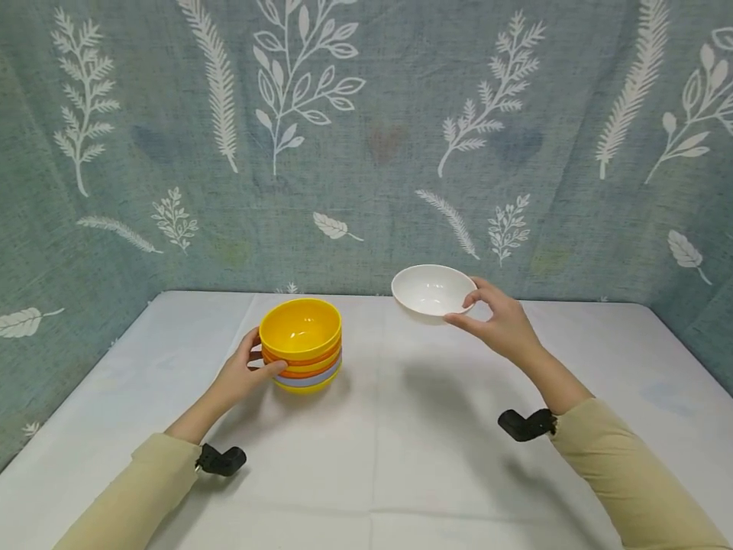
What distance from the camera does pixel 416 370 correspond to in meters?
0.602

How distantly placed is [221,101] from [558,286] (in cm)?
71.8

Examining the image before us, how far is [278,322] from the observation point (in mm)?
521

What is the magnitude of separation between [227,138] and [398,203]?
323mm

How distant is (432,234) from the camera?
711 millimetres

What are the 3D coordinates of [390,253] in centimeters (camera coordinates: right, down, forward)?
(4.6, -4.8, 73.4)

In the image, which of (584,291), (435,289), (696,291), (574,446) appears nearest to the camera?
(574,446)

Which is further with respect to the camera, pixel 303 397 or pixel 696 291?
pixel 696 291

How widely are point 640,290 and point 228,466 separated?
779 millimetres

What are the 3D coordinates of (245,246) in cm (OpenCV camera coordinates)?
(-24.3, -6.4, 73.6)

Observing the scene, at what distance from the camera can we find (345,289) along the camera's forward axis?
30.89 inches

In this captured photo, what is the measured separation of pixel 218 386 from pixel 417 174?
48.4 centimetres

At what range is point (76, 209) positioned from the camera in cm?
54.9

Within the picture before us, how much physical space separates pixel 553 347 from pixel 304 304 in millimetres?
443

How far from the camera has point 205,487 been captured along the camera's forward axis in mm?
451

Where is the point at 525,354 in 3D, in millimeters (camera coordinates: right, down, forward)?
(176, 98, 417)

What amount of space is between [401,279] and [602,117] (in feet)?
1.417

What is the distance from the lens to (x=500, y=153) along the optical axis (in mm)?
626

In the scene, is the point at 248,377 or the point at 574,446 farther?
the point at 248,377

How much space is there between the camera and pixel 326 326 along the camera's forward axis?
1.735ft

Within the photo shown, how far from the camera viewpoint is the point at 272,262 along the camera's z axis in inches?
30.00

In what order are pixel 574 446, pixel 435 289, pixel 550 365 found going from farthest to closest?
pixel 435 289, pixel 550 365, pixel 574 446

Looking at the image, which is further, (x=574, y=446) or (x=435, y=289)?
(x=435, y=289)
